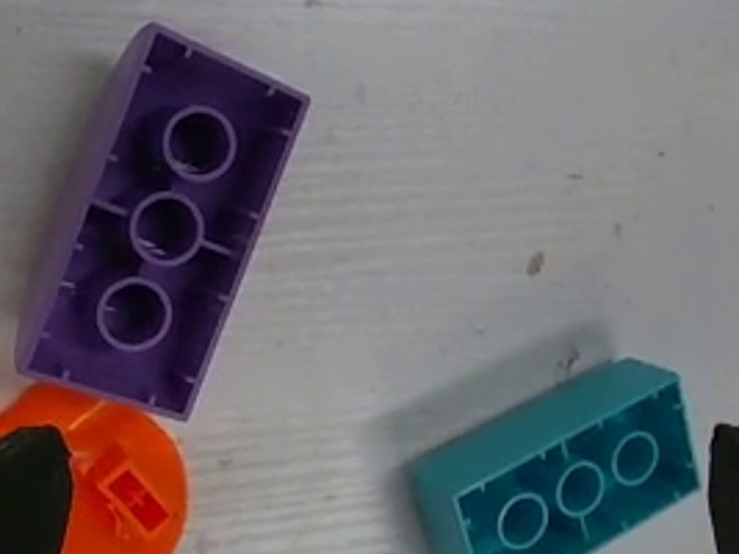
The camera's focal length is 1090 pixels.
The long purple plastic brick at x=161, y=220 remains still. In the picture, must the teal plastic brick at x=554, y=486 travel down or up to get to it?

up

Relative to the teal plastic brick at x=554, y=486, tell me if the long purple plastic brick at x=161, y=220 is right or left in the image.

left

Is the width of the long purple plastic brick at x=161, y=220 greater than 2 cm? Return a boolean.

true

